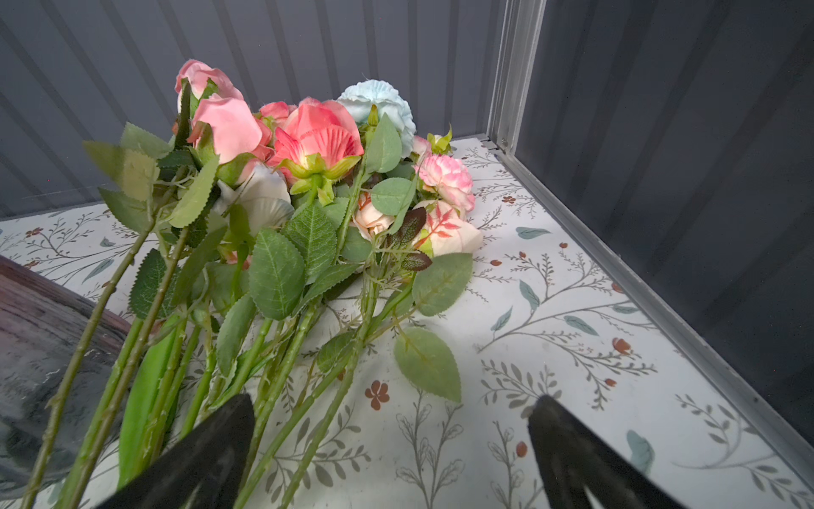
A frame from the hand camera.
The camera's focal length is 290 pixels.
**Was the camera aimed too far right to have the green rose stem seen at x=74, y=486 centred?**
yes

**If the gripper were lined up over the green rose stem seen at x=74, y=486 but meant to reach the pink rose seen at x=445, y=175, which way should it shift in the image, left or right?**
right

